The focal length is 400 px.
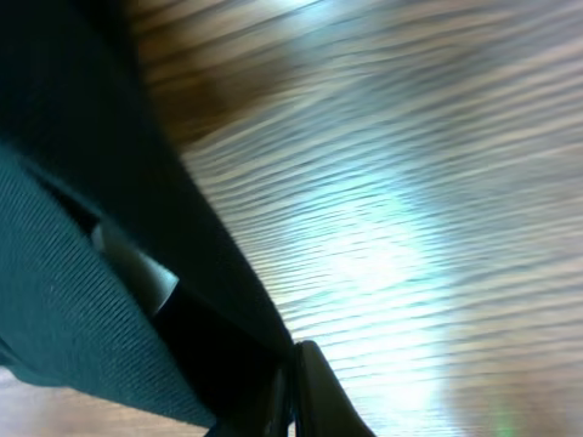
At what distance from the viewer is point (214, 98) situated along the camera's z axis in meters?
0.147

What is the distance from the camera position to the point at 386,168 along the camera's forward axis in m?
0.150

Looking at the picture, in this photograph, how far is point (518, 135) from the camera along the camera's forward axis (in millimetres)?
135

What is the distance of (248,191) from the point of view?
0.547 ft

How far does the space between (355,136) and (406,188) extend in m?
0.029

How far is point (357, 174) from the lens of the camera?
6.05 inches

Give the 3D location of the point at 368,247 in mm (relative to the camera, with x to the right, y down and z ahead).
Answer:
(34, 12, 172)

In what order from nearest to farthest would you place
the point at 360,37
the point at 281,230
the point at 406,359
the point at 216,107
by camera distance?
the point at 360,37, the point at 216,107, the point at 281,230, the point at 406,359

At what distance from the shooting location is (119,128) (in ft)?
0.390

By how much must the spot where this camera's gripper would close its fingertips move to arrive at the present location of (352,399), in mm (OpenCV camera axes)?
(38, 75, 143)

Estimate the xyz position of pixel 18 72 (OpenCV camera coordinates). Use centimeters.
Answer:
(-7.9, -4.3, 11.3)

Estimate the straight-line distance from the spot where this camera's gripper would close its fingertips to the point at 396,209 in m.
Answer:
0.086

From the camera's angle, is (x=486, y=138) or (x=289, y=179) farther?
(x=289, y=179)

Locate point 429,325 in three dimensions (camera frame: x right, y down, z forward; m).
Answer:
(0.067, 0.052, 0.192)

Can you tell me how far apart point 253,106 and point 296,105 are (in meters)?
0.016

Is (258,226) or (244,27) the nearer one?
(244,27)

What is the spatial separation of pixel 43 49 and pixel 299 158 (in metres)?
0.091

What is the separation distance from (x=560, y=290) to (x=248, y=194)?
0.139 meters

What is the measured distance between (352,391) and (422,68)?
0.184 meters

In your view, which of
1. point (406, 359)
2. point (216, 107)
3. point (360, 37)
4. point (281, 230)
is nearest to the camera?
point (360, 37)

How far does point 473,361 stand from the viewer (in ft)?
0.659

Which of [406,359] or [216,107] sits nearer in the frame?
[216,107]

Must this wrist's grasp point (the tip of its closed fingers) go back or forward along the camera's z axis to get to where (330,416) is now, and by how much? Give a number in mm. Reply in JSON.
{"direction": "back", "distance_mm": 36}

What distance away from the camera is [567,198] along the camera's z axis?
0.473 feet

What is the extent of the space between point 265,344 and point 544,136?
0.384 ft

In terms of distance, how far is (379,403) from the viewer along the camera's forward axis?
235mm

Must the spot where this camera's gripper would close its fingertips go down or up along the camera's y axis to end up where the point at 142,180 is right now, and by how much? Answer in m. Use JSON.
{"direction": "up", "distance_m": 0.045}
